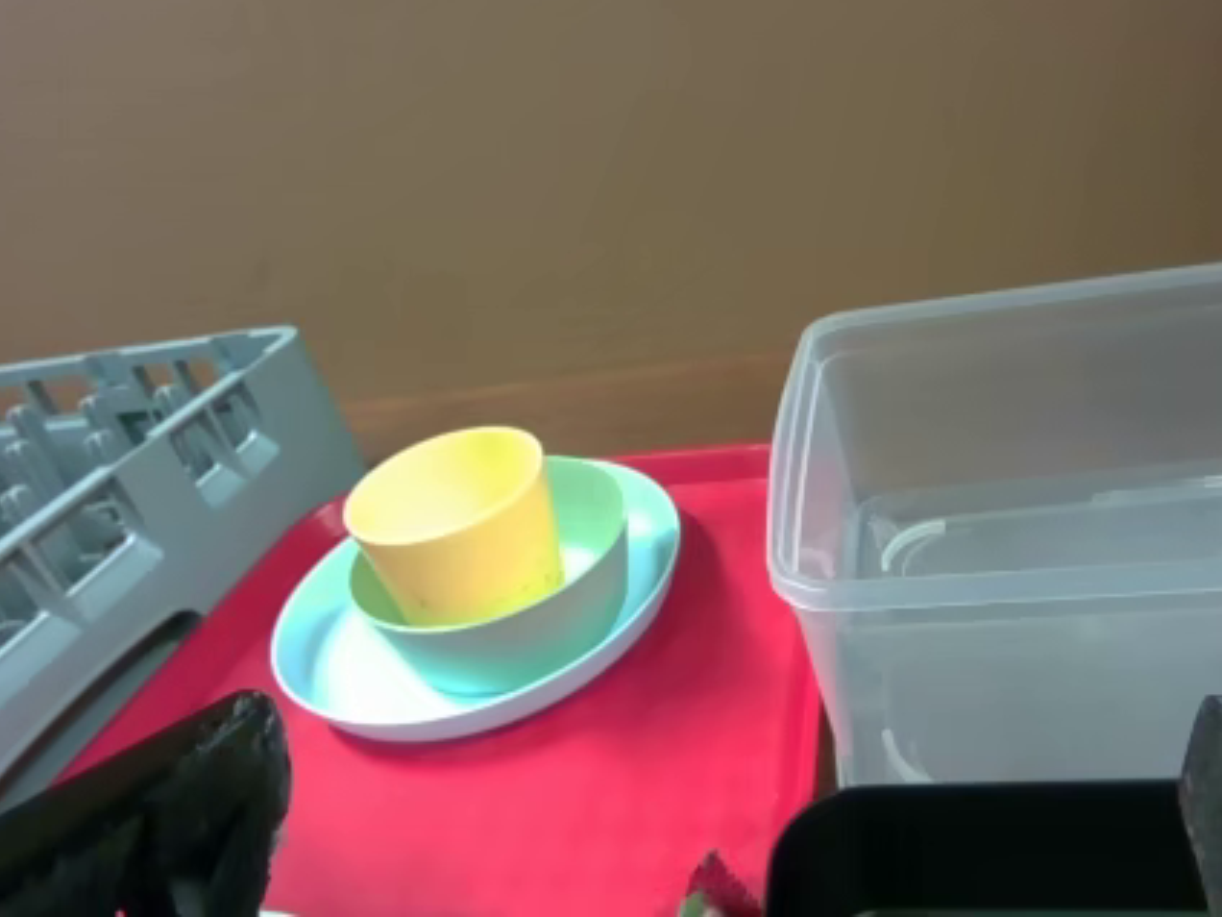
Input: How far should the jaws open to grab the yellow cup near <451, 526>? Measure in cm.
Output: Measured across, the yellow cup near <451, 526> comes to 6.5 centimeters.
